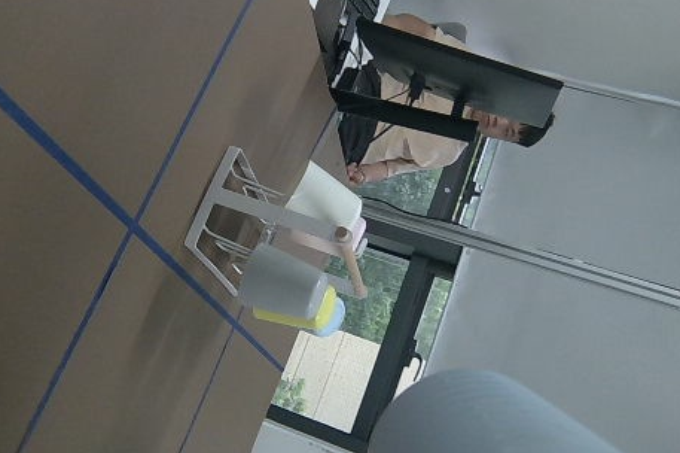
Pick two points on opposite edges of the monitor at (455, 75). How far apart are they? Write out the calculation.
Actual size: about 31.8 cm
Endpoints: (365, 47), (552, 107)
Size in the image = sqrt((552 - 365)^2 + (107 - 47)^2) = 196 px
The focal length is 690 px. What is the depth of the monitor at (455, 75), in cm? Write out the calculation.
Depth = focal length * actual size / size in the image = 690 * 31.8 / 196 = 111.9 cm
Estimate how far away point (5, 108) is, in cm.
45.5
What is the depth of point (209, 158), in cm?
77.2
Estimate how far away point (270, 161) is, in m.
0.959
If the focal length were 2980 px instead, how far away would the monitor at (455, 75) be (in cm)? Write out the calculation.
Depth = focal length * actual size / size in the image = 2980 * 31.8 / 196 = 483.5 cm
